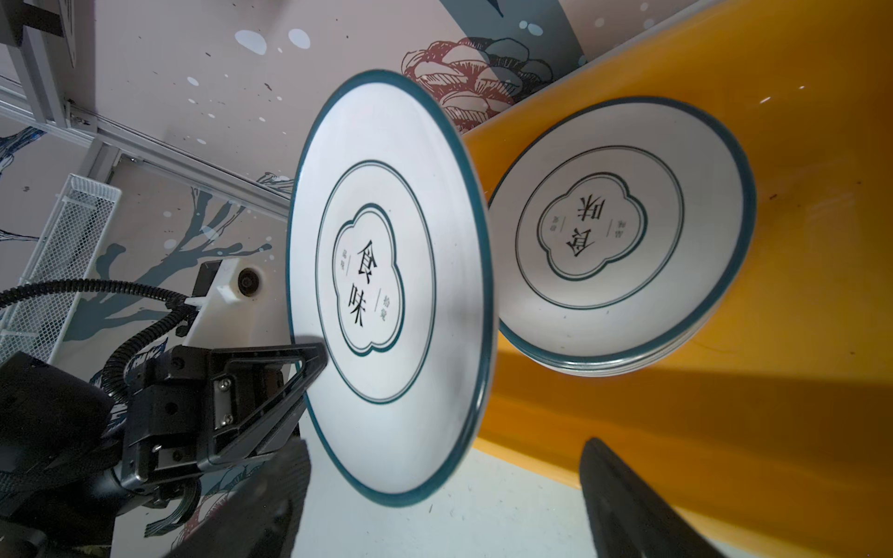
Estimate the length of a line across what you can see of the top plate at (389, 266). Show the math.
Physical size ≈ 16.5 cm
Opposite edges: (372, 71), (407, 504)
Apparent size = √((407 - 372)² + (504 - 71)²) = 434 px
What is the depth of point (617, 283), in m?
0.209
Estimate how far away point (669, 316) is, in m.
0.180
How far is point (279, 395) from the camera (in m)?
0.192
